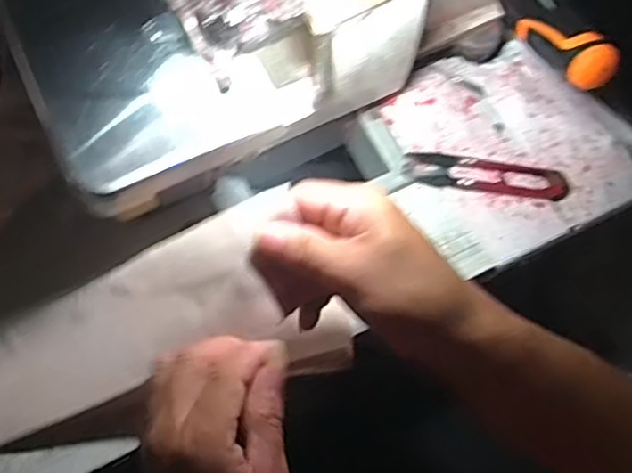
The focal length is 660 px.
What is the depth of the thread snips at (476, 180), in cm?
43.7
